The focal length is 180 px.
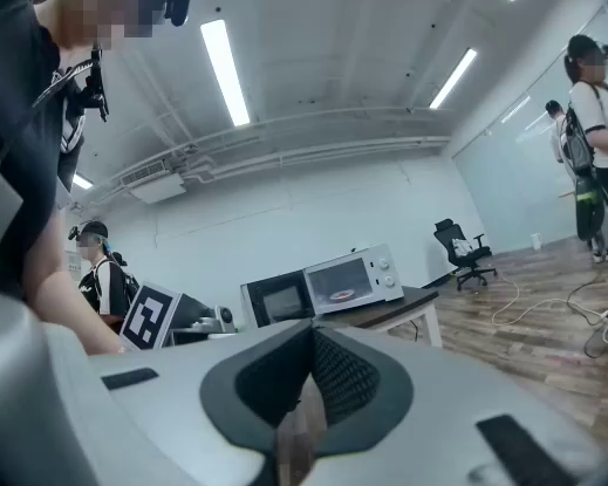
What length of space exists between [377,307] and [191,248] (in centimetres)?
309.3

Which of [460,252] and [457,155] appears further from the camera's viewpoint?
[457,155]

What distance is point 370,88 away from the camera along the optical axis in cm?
233.5

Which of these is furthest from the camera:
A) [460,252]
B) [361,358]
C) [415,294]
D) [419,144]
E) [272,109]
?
[419,144]

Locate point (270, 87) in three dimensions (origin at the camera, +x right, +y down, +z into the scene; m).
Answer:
(-0.533, -2.312, 2.078)

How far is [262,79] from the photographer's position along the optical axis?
1.912 m

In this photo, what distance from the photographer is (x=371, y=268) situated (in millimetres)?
733

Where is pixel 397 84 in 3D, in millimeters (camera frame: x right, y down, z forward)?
(1670, -2825, 2244)

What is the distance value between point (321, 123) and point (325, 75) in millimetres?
794

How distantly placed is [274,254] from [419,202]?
9.535ft

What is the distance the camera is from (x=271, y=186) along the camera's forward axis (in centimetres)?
302.2

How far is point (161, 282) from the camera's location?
8.744 ft

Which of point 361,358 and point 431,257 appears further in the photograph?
point 431,257

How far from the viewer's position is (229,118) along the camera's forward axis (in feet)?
7.321

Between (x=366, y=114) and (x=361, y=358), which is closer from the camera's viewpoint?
(x=361, y=358)

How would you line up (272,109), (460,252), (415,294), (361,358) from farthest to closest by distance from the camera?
(272,109) → (460,252) → (415,294) → (361,358)

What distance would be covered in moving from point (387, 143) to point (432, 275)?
2.593 meters

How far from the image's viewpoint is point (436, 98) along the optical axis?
1.817 metres

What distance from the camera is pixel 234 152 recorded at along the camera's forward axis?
2.703 meters

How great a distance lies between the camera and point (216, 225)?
9.468ft

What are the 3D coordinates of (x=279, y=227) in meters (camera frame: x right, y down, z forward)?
(-0.406, -0.249, 2.897)

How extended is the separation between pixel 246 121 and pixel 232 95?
1.230 feet

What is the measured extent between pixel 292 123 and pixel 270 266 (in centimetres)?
241.5
